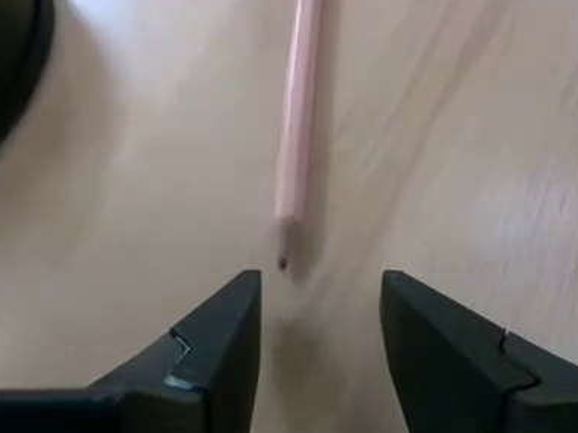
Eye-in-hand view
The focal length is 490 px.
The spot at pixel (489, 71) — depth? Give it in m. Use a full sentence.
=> The distance between the lens and the spot at pixel (489, 71) is 0.122 meters.
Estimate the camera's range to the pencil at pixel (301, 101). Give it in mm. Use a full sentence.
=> Relative to the camera, the pencil at pixel (301, 101) sits at a depth of 124 millimeters.
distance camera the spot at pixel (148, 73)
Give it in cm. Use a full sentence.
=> The spot at pixel (148, 73) has a depth from the camera of 13.5 centimeters.
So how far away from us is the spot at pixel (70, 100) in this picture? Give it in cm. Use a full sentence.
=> The spot at pixel (70, 100) lies at roughly 13.5 centimeters from the camera.
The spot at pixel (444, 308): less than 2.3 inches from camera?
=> no
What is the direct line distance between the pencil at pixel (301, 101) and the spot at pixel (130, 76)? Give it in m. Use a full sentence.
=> The pencil at pixel (301, 101) and the spot at pixel (130, 76) sit about 0.050 meters from each other.
